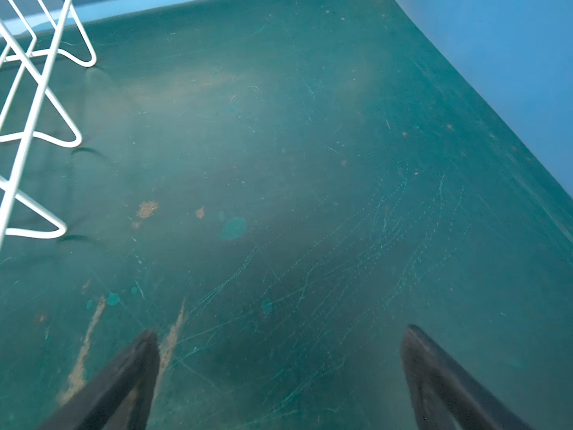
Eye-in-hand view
Prompt: Judging by depth only, is the spot at 549,103 nearer to the viewer than the spot at 16,277?
(a) Yes
(b) No
Response: b

Prompt: Judging by depth only, is the spot at 299,117 nearer to the viewer than the spot at 460,333?
(a) No
(b) Yes
Response: a

Prompt: Judging by depth only, is the spot at 196,217 nearer to the viewer than the spot at 495,46?
(a) No
(b) Yes
Response: b

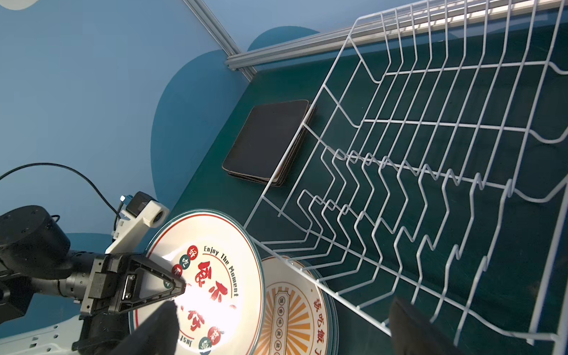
Prompt: Judging by depth only, is the spot at 126,354 nearer to the viewer than the spot at 76,321?
(a) No
(b) Yes
Response: b

Prompt: Judging by depth only, is the spot at 340,153 nearer to the viewer than the spot at 211,79?
(a) No
(b) Yes
Response: b

Prompt: Judging by depth only, is the spot at 114,200 nearer to the viewer than the spot at 307,354?
(a) No
(b) Yes
Response: a

